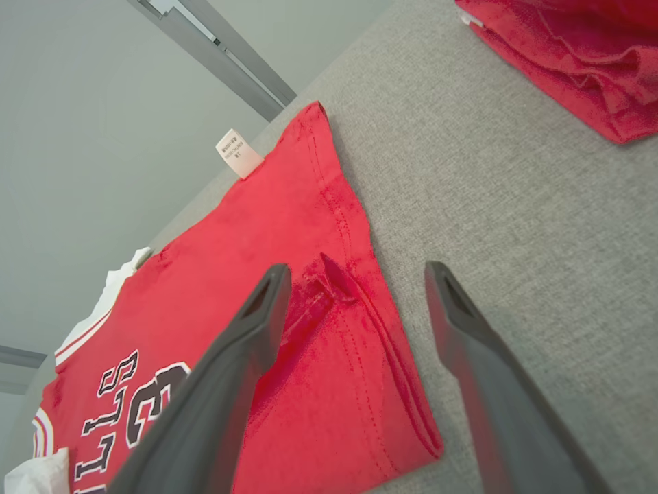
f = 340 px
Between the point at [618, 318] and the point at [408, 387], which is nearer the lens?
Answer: The point at [618, 318].
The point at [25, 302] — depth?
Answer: Around 0.828 m.
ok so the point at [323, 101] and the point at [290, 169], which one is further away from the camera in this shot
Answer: The point at [323, 101].
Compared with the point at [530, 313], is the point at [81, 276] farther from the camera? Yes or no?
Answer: Yes.
